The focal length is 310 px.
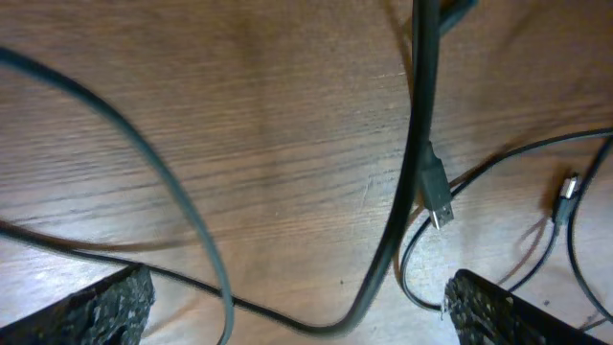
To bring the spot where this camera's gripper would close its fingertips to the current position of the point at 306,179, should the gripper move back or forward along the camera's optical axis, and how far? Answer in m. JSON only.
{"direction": "forward", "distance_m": 0.062}

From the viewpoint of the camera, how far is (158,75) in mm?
124

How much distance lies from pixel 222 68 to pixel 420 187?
0.386 ft

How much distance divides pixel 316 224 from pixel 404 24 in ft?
0.349

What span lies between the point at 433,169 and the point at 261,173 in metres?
0.090

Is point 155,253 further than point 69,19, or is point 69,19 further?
point 155,253

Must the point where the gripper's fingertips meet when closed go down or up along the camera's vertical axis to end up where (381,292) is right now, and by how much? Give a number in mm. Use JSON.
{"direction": "down", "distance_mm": 46}

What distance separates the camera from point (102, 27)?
11.3 cm

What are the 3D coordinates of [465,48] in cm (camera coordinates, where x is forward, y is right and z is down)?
(14.2, 7.2, -5.7)

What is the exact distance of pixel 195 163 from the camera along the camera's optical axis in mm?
143

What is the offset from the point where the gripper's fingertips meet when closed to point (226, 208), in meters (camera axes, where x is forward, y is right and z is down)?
(0.061, -0.040, -0.016)

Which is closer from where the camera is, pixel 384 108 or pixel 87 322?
pixel 87 322

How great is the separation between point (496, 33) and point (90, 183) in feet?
0.644

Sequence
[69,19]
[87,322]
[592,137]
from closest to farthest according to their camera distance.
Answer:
[87,322] → [69,19] → [592,137]

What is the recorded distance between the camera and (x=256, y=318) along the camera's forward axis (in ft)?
0.643

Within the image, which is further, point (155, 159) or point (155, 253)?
point (155, 253)

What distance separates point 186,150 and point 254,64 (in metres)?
0.049

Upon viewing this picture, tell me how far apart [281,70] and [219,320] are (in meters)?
0.153

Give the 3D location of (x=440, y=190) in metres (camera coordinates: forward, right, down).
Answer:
(0.170, 0.073, 0.009)

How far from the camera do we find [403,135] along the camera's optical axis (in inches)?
6.16

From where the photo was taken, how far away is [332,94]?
14.0 centimetres

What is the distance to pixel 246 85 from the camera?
0.432ft

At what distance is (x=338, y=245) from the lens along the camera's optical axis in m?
0.181

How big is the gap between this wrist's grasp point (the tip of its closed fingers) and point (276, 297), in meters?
0.106

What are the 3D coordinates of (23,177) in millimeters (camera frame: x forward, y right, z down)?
(132, -122, 2)

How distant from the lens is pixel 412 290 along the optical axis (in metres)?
0.212

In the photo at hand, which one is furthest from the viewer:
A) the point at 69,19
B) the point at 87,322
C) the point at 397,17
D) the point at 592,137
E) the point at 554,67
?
the point at 592,137
